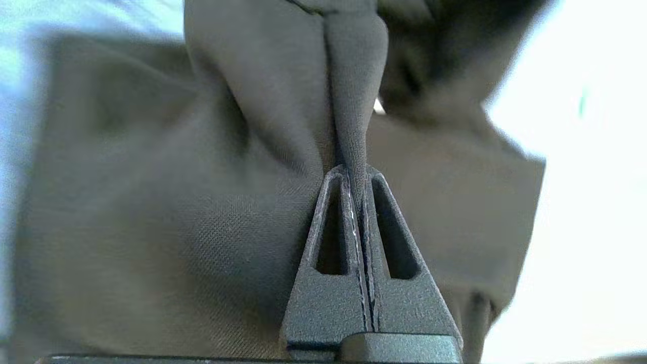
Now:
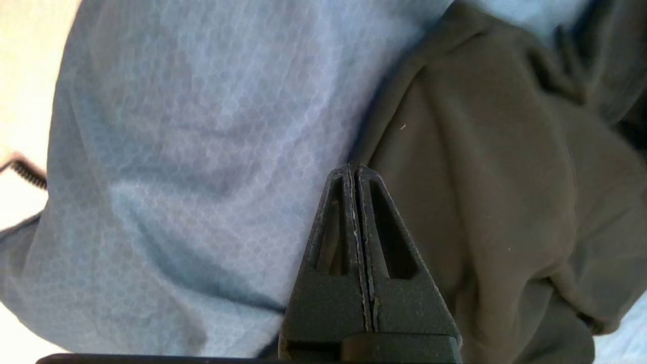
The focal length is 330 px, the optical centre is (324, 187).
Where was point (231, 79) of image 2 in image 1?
out of view
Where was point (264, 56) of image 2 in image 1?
out of view
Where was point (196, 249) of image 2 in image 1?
out of view
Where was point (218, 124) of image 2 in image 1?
out of view
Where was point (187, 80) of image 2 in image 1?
out of view
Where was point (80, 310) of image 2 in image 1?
out of view
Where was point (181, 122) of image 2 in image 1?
out of view
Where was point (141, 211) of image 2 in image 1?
out of view
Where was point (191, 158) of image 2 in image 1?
out of view
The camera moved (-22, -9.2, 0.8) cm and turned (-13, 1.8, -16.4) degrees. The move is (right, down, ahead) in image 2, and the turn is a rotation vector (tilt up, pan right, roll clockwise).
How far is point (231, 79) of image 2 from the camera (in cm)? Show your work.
Match in image 1: out of view, so can't triangulate
Depth ≈ 16.4 cm
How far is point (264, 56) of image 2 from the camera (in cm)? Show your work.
Match in image 1: out of view, so can't triangulate
Depth ≈ 16.5 cm
